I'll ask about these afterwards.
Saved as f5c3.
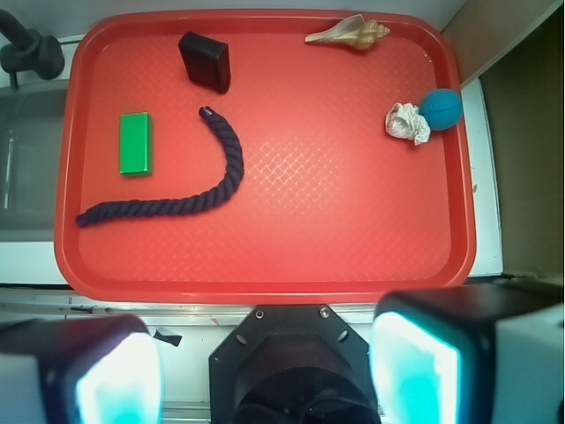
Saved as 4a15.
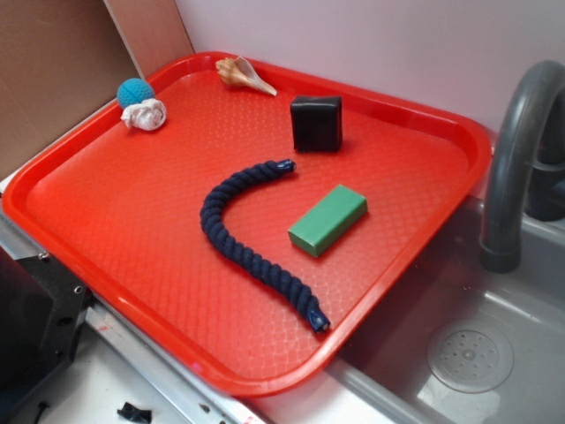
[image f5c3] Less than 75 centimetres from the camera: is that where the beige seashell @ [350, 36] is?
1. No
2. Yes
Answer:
2. Yes
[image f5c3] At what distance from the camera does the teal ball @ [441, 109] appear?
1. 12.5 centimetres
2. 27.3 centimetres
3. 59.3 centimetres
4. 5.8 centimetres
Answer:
2. 27.3 centimetres
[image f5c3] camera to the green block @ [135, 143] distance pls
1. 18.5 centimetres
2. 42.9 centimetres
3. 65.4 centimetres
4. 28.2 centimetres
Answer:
4. 28.2 centimetres
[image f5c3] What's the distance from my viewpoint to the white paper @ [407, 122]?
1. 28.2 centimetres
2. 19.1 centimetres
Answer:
1. 28.2 centimetres
